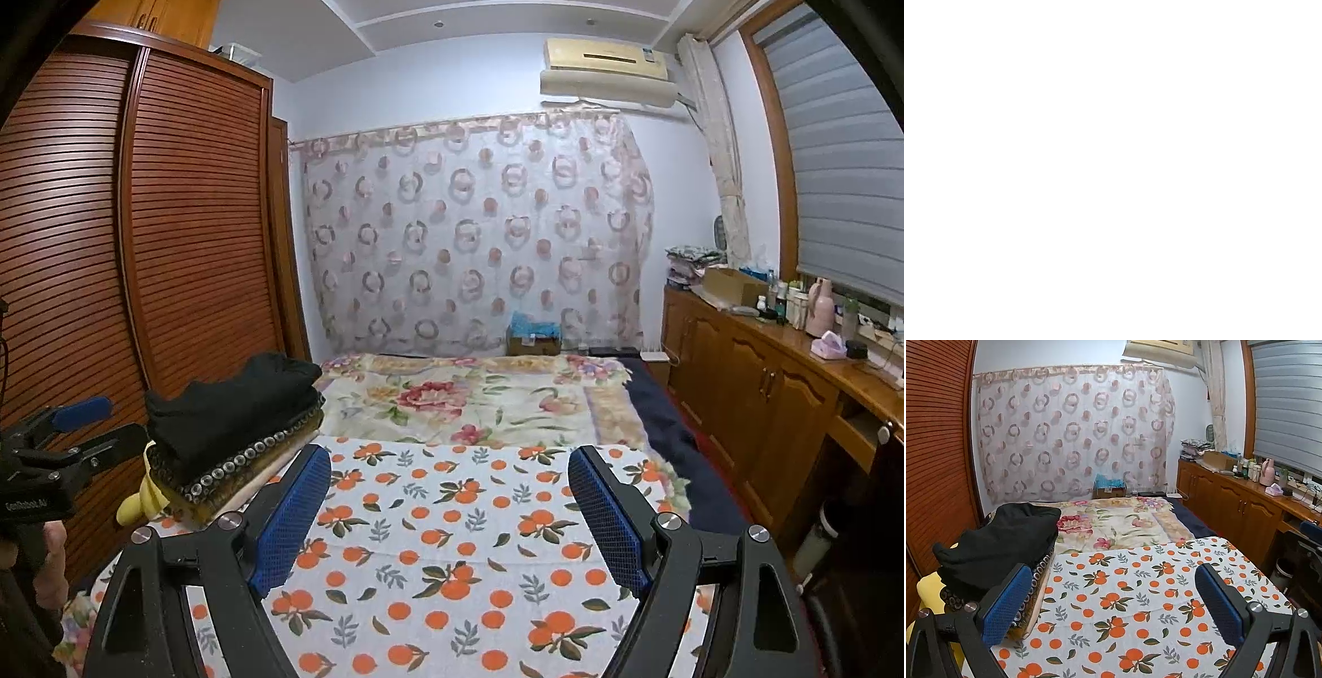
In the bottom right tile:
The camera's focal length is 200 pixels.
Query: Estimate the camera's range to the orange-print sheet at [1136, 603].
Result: 13.4 in
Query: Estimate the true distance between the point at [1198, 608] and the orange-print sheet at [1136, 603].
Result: 4.9 in
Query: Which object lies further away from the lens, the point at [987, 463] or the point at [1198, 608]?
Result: The point at [987, 463]
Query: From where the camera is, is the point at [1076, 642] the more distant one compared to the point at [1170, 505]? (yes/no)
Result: No
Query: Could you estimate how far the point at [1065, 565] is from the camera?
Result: 17.2 in
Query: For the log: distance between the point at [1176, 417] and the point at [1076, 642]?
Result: 91.4 in
